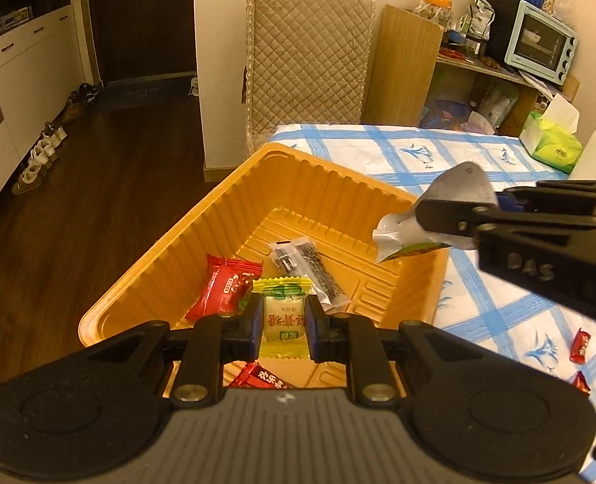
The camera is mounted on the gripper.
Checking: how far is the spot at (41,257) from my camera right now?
112.6 centimeters
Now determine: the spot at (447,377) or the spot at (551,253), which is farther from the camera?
the spot at (551,253)
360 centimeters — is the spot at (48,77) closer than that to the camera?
yes
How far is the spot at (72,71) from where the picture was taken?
186.3 centimeters
